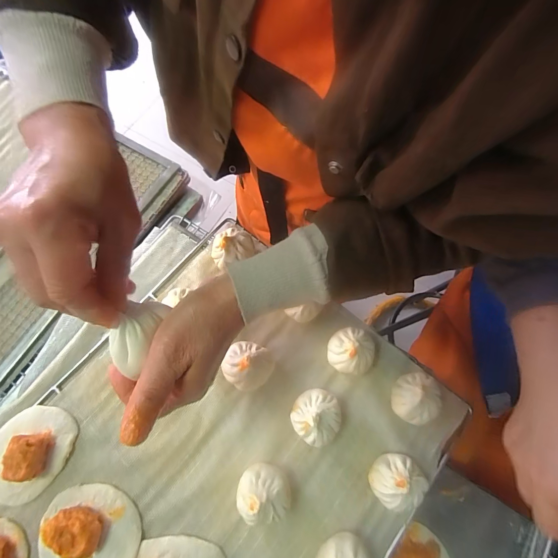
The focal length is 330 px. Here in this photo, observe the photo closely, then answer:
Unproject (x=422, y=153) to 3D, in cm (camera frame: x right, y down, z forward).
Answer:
(7.0, -6.2, 16.1)

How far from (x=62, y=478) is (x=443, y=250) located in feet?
1.408

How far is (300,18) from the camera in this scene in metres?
0.174

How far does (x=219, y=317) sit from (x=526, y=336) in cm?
27.0

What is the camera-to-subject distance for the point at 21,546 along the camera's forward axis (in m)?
0.320

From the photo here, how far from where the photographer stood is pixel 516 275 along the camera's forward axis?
1.001 ft

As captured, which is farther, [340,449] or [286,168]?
[340,449]

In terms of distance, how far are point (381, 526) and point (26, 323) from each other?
0.484m

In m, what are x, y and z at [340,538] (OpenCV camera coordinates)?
(0.061, 0.254, 0.322)

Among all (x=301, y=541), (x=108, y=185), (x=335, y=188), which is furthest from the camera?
(x=301, y=541)

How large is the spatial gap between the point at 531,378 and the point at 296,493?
25.2 cm

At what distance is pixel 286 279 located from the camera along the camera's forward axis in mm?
231

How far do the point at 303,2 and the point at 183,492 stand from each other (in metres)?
0.420

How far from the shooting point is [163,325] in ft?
0.701

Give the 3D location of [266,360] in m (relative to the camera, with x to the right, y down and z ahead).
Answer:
(-0.014, 0.091, 0.366)

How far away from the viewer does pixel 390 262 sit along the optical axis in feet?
0.772

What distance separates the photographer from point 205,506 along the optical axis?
33.9 centimetres

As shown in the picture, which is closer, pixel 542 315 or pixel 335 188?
pixel 335 188

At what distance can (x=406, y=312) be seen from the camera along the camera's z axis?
102.5 centimetres

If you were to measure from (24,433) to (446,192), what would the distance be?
45.5 centimetres

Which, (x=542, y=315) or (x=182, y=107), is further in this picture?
(x=182, y=107)

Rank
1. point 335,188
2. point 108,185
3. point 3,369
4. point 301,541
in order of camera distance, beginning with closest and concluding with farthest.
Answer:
point 108,185 → point 335,188 → point 301,541 → point 3,369

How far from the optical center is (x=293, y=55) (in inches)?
7.73
